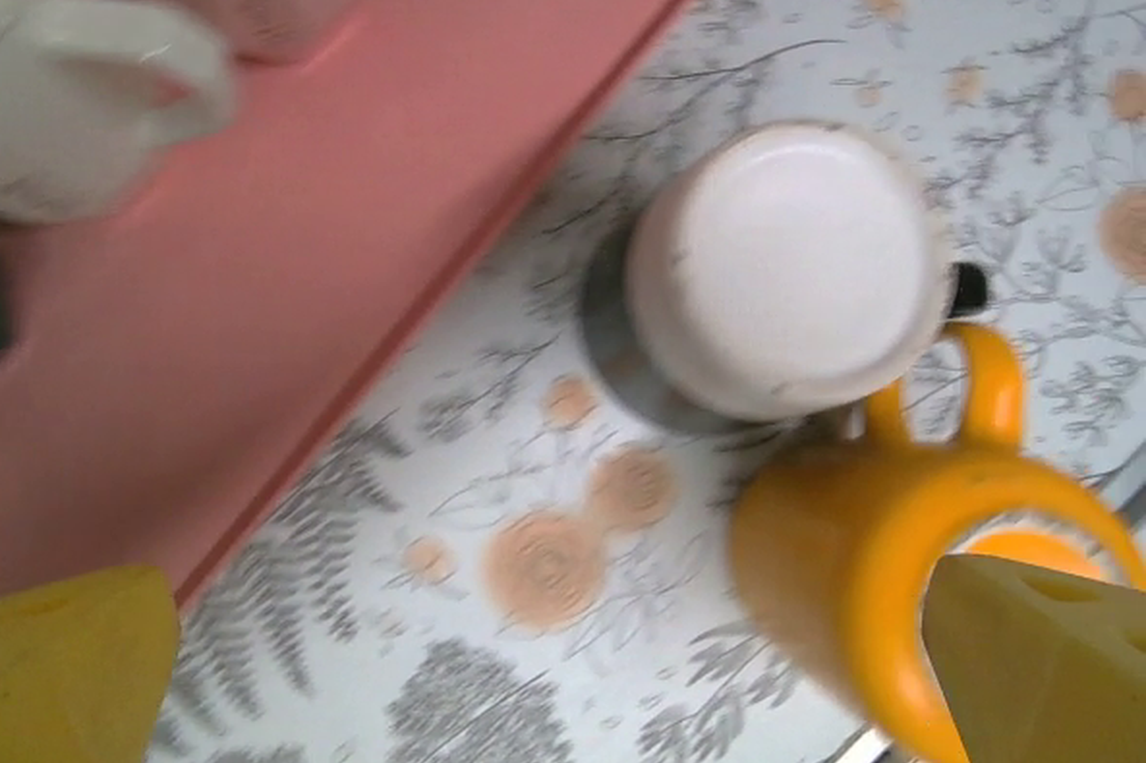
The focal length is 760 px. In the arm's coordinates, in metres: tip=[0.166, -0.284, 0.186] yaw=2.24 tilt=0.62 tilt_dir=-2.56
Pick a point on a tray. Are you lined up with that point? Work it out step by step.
Tray: at (207, 329)
Spot straight below the gripper: (515, 500)
Offset right in the image: about -0.106 m
Offset up in the image: about 0.061 m
Image right, in the arm's axes = (cos(yaw), sin(yaw)) = (cos(2.24), sin(2.24)) = (-0.620, 0.784)
Image up, in the arm's axes = (-sin(yaw), cos(yaw)) = (-0.784, -0.620)
Move = offset right * image right + offset up * image up = -0.106 * (-0.620, 0.784) + 0.061 * (-0.784, -0.620) = (0.018, -0.121) m
Goal = tip + move = (0.166, -0.284) + (0.018, -0.121) = (0.184, -0.405) m
Length of the move = sqrt(0.018^2 + (-0.121)^2) = 0.122 m
Lined up (within 0.02 m)? 0.122 >= 0.02, so no
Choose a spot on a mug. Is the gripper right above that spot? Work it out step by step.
Mug: at (843, 526)
Spot straight below the gripper: (515, 500)
Offset right in the image: about 0.081 m
Offset up in the image: about -0.003 m
Image right, in the arm's axes = (cos(yaw), sin(yaw)) = (cos(2.24), sin(2.24)) = (-0.620, 0.784)
Image up, in the arm's axes = (-sin(yaw), cos(yaw)) = (-0.784, -0.620)
Move = offset right * image right + offset up * image up = 0.081 * (-0.620, 0.784) + (-0.003) * (-0.784, -0.620) = (-0.048, 0.065) m
Goal = tip + move = (0.166, -0.284) + (-0.048, 0.065) = (0.118, -0.219) m
Length of the move = sqrt((-0.048)^2 + 0.065^2) = 0.081 m
Lined up (within 0.02 m)? 0.081 >= 0.02, so no
